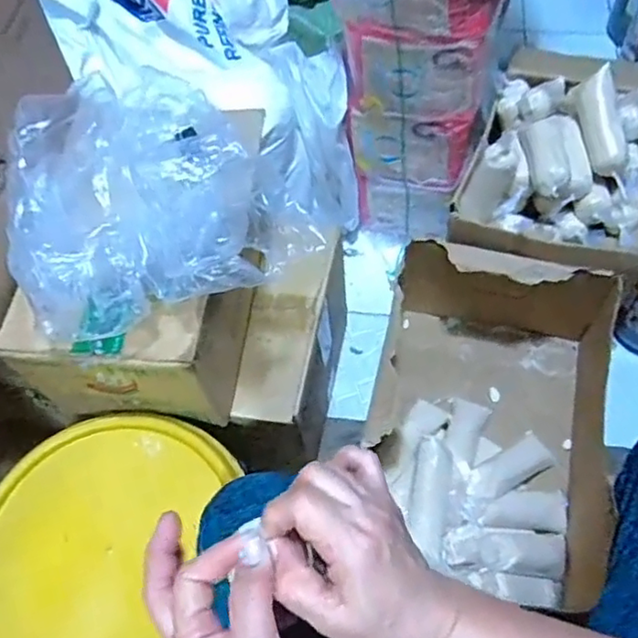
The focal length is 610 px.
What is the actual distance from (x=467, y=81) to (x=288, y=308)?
41.8cm

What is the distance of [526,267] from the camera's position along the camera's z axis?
83.4 centimetres

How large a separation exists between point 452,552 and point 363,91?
0.662 m

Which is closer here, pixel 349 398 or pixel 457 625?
pixel 457 625

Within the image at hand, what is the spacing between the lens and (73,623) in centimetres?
57.8

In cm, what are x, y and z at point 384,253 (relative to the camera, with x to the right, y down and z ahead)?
(12.0, -11.9, 110.1)

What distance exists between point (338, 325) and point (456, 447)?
0.285 metres

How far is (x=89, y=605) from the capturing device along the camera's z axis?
0.590 meters

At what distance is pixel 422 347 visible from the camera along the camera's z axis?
986mm

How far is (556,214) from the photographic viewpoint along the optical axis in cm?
84.5

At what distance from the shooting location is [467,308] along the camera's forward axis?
103.3 centimetres

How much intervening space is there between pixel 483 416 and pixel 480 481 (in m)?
0.157

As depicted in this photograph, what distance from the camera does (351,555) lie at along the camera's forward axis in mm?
305

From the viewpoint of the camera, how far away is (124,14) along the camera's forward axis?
0.919 m

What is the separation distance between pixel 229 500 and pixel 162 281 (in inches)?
8.20

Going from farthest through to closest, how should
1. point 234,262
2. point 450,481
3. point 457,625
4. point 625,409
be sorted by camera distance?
point 625,409
point 450,481
point 234,262
point 457,625

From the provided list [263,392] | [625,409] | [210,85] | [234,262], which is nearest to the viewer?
[234,262]

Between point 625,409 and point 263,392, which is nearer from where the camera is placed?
point 263,392

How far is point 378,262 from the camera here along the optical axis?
1.099m

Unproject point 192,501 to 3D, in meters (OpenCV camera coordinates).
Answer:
(-0.136, 0.197, 0.650)

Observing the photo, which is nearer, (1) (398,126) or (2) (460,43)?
(2) (460,43)

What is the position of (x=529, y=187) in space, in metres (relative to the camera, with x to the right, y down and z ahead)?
(0.289, -0.180, 0.830)

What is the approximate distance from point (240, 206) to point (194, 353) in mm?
148
